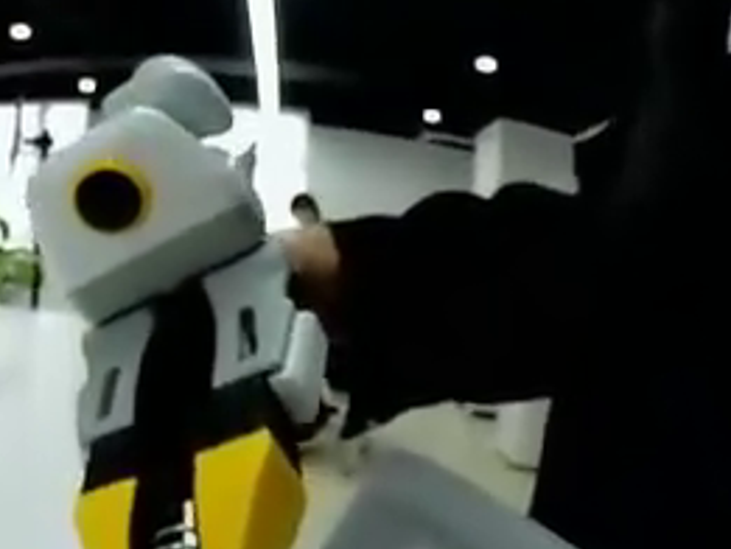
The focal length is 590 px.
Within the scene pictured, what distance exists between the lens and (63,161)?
176 millimetres

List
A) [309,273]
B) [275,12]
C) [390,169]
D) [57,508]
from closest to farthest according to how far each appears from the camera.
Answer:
[309,273] < [57,508] < [275,12] < [390,169]

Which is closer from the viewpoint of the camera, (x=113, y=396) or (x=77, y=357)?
(x=113, y=396)

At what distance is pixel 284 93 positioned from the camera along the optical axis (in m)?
5.18

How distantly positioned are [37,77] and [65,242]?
530.8 cm

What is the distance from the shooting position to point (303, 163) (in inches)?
207.23

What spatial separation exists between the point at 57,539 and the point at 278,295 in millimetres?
352

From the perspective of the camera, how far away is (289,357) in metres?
0.16

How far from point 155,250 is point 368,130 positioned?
17.744ft

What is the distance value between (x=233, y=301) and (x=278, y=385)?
0.144 ft

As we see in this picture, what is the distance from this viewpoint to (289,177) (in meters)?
5.23

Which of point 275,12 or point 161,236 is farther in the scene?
point 275,12

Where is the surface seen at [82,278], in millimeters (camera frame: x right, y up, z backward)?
(-98, 1, -191)

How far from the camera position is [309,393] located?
162 mm

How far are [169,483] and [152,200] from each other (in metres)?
0.09

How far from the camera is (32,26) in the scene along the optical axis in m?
3.81

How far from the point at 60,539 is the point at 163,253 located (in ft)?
1.09

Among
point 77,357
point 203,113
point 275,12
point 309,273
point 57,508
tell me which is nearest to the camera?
point 203,113

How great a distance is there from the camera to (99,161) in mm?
177

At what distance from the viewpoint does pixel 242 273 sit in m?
0.20

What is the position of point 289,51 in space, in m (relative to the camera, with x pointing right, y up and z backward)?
(-0.491, 1.789, -4.525)

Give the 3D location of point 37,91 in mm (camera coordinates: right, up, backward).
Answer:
(-2772, 1801, -4623)

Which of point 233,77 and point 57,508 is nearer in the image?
point 57,508
